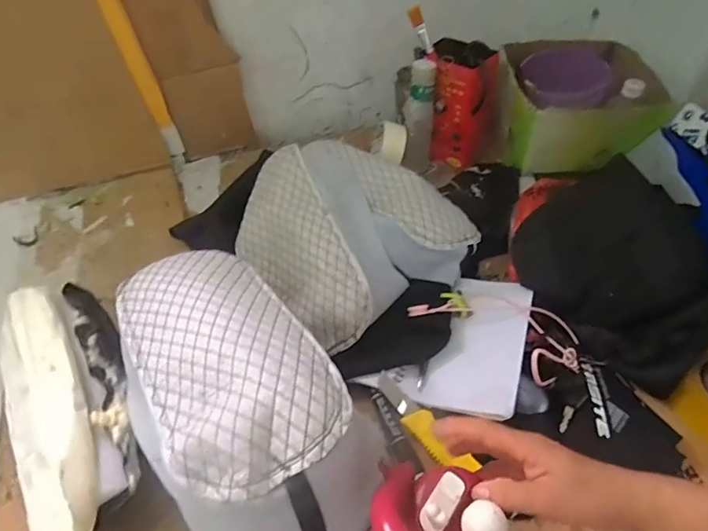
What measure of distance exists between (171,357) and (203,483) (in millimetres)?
115

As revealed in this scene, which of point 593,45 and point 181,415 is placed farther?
point 593,45

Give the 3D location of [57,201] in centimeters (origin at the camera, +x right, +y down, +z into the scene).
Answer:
(-53.5, -11.6, 89.7)

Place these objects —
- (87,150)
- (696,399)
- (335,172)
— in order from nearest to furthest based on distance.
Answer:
(696,399), (335,172), (87,150)

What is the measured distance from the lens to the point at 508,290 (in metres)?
0.624

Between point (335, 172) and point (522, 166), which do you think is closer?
point (335, 172)

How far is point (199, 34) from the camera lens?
0.793 meters

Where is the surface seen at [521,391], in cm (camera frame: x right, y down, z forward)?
(19.5, 14.6, 52.7)

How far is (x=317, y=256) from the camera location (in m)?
0.579

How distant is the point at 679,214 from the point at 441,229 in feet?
1.083

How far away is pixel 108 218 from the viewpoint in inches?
33.06

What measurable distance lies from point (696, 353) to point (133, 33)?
0.927m

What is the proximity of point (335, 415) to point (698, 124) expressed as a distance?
0.638 metres

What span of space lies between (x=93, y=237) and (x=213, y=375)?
557mm

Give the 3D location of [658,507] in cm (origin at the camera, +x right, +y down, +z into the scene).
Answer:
(21.1, 16.8, 30.7)

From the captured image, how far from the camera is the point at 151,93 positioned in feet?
2.740

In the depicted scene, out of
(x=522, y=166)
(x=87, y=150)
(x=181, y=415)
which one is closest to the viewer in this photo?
(x=181, y=415)

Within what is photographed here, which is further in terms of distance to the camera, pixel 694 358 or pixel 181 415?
pixel 694 358

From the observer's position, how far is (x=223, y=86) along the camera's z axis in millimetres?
857

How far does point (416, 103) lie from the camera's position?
0.786 metres

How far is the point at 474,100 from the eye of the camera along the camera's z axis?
0.760 m

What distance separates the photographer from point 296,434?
327mm

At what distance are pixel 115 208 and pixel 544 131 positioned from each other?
0.733 meters
